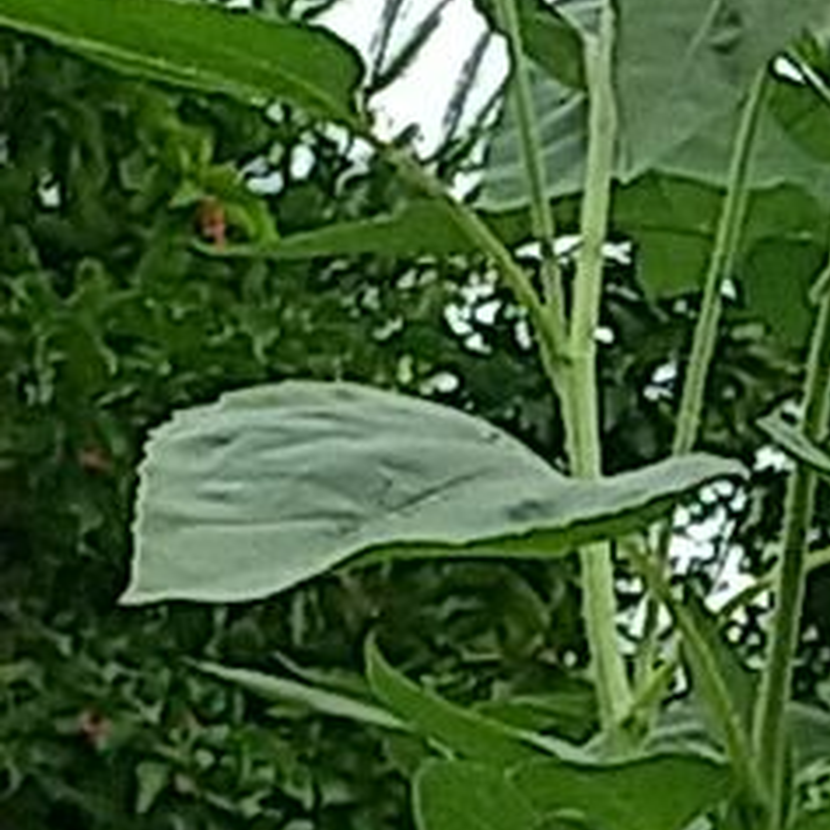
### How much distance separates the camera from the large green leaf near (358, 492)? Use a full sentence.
From the look of it, the large green leaf near (358, 492) is 1.56 meters from the camera.

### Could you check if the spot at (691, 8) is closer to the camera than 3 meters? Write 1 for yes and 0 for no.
1

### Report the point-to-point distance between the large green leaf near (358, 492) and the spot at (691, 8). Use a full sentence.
The direct distance between the large green leaf near (358, 492) and the spot at (691, 8) works out to 0.13 meters.

